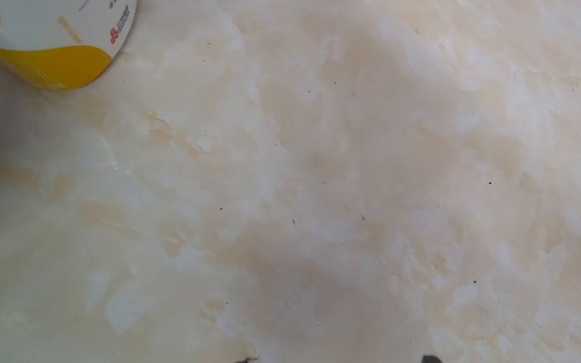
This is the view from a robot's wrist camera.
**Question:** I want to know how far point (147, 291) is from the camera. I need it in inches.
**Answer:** 5.6 in

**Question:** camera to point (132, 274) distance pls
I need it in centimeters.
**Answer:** 14.4 cm

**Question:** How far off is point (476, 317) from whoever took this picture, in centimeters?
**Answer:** 15.6 cm

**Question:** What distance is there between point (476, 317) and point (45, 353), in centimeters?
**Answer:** 16.9 cm

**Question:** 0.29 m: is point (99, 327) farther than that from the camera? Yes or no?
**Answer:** no

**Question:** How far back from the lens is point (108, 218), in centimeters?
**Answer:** 14.8 cm

